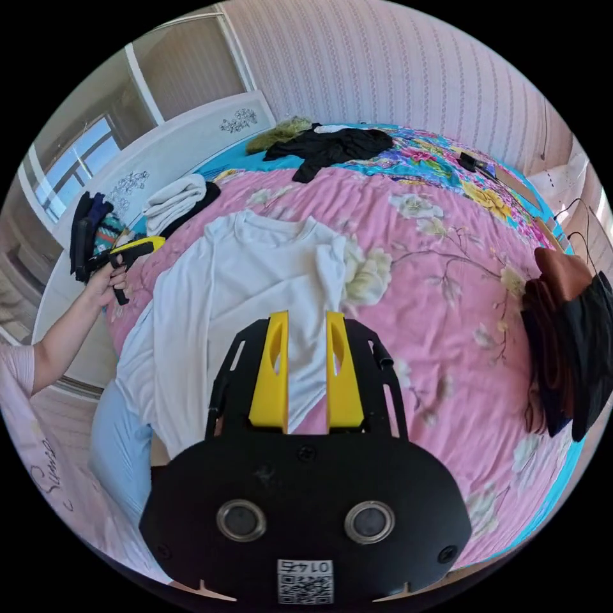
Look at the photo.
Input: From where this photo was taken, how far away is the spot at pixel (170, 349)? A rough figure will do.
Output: about 11 inches
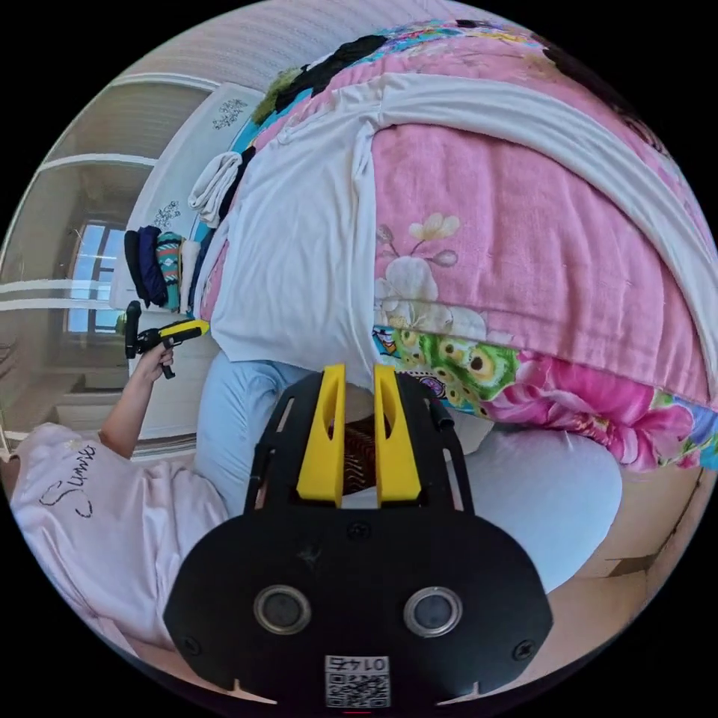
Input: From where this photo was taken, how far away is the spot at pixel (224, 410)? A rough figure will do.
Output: about 16 inches
